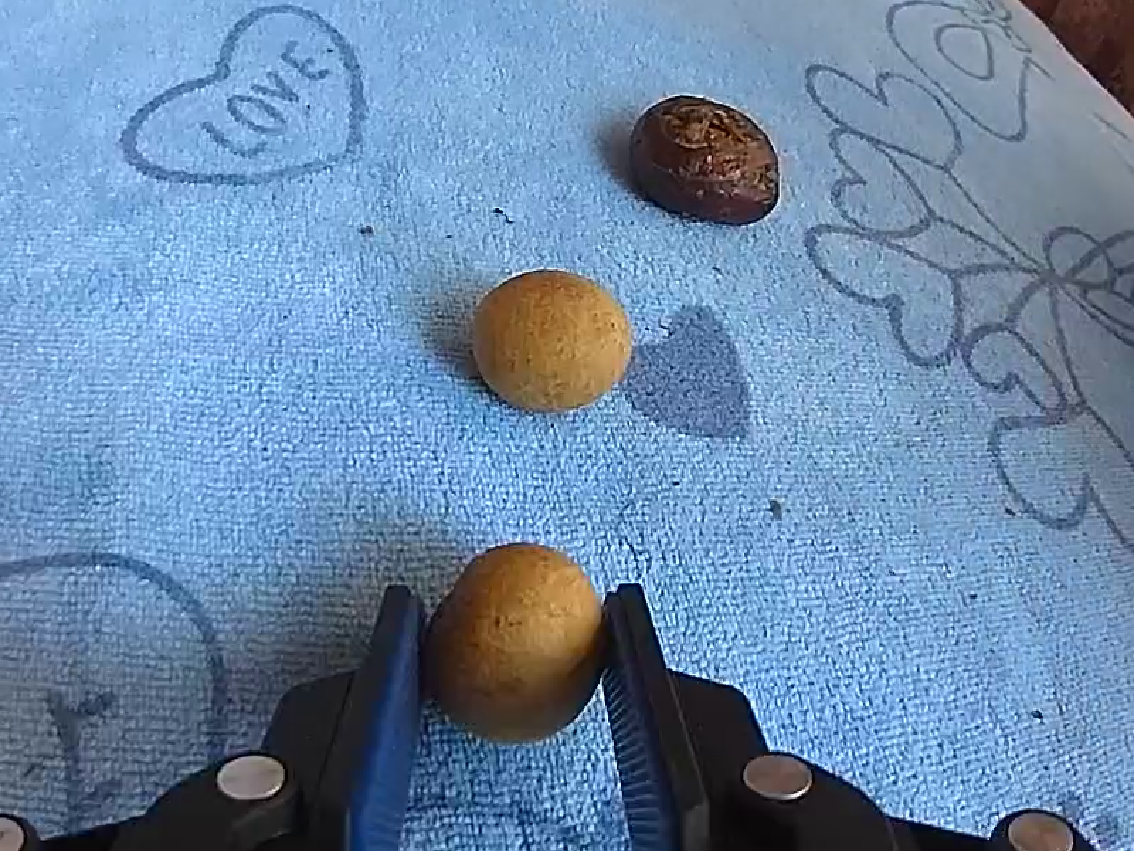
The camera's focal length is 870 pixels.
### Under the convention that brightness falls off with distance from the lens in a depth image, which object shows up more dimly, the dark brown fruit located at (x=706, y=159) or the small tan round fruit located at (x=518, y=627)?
the dark brown fruit

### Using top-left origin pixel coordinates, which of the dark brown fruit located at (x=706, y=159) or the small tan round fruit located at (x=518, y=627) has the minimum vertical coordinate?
the dark brown fruit

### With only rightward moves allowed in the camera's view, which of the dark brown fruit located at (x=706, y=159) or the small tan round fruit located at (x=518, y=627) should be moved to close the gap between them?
the small tan round fruit

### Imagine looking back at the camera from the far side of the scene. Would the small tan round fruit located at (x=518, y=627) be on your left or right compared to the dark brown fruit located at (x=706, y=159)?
right

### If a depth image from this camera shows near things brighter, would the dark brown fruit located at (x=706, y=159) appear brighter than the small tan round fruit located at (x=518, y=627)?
no

